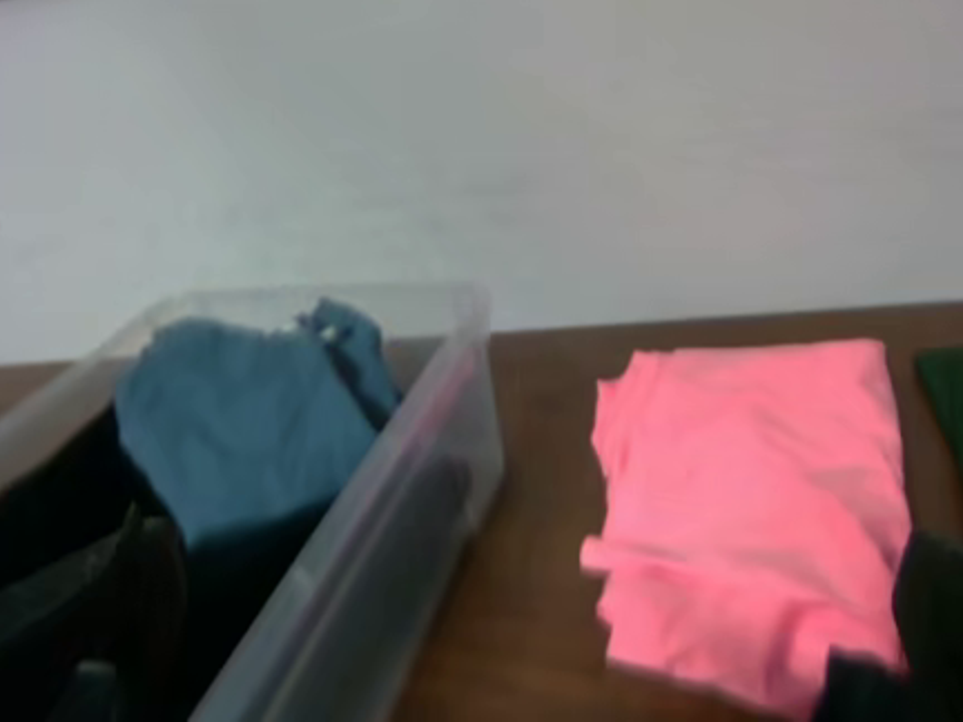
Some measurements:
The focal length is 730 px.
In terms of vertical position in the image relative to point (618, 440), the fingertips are further down.
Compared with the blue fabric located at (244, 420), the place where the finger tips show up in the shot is lower.
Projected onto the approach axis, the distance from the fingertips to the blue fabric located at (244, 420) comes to 254 millimetres.
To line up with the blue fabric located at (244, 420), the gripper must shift left.
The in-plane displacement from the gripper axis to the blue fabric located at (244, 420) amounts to 158 millimetres to the left and 138 millimetres down.
